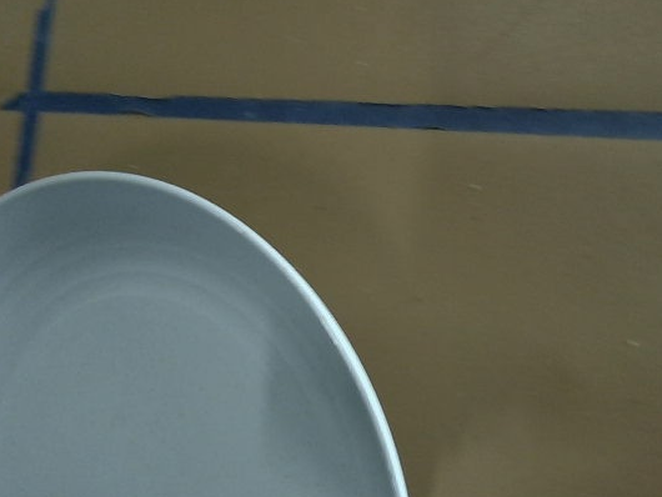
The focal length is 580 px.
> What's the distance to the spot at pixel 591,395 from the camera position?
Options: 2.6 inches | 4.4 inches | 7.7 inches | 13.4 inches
7.7 inches
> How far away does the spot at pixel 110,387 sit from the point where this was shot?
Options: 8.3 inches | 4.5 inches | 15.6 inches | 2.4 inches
8.3 inches
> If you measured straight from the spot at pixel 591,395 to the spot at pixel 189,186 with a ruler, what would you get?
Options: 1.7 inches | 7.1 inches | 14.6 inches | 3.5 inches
7.1 inches
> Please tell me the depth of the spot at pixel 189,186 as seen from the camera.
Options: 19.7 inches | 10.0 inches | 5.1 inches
10.0 inches
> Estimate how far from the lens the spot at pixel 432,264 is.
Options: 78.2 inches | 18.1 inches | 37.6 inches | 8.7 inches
8.7 inches
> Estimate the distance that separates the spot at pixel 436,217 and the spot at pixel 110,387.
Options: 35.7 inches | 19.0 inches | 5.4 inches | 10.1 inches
5.4 inches
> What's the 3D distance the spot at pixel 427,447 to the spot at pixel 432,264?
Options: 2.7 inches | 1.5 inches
2.7 inches
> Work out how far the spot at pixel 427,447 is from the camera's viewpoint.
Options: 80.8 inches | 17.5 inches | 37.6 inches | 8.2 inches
8.2 inches
